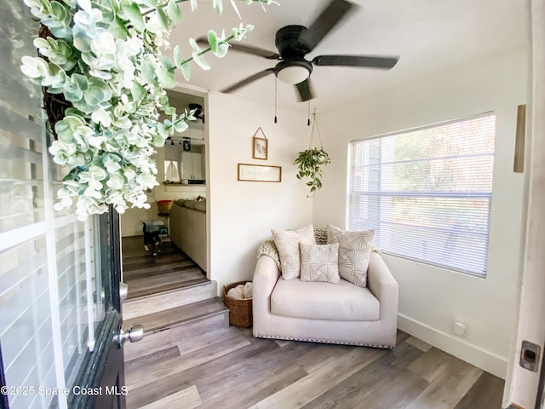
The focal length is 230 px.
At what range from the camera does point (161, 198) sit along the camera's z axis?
5270 millimetres

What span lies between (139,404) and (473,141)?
3115 mm

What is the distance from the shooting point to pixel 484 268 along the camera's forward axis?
1829 mm

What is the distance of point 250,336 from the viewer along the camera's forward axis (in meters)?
2.15

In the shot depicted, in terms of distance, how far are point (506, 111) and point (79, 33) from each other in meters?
2.47

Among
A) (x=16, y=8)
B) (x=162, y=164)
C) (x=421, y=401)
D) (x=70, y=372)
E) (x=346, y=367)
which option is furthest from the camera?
(x=162, y=164)

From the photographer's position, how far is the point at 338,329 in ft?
6.53

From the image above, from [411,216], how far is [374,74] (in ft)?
4.59

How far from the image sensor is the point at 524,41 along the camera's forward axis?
1.57 m

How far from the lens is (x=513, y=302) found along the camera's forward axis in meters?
1.71

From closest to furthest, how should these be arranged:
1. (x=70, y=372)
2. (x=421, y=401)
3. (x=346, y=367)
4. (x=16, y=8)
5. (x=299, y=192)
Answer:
(x=16, y=8), (x=70, y=372), (x=421, y=401), (x=346, y=367), (x=299, y=192)

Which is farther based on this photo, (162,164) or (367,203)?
(162,164)

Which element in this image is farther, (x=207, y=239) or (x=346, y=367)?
(x=207, y=239)

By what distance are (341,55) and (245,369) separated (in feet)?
7.75

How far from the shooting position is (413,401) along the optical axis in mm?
1516

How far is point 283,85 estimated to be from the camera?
229cm

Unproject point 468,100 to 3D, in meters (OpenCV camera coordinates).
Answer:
(1.62, -0.85, 1.88)

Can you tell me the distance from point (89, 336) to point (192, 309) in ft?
5.88

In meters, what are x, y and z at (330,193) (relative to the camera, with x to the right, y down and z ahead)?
(0.78, -0.14, 3.05)

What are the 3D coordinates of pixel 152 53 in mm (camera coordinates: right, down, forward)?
(-223, -280, 422)

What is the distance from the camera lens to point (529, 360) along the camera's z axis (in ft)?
1.50

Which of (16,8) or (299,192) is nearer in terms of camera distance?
(16,8)

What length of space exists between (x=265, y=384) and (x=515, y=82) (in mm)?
2823
